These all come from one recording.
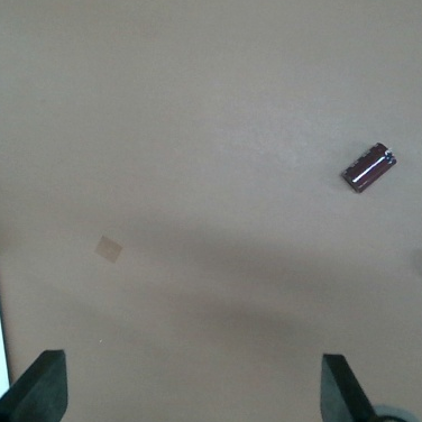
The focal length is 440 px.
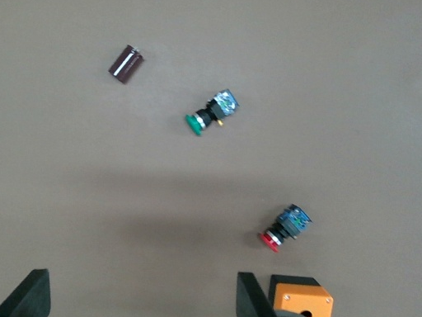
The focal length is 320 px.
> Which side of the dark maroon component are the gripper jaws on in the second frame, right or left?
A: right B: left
A: right
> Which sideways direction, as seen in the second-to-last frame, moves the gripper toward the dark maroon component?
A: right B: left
A: right
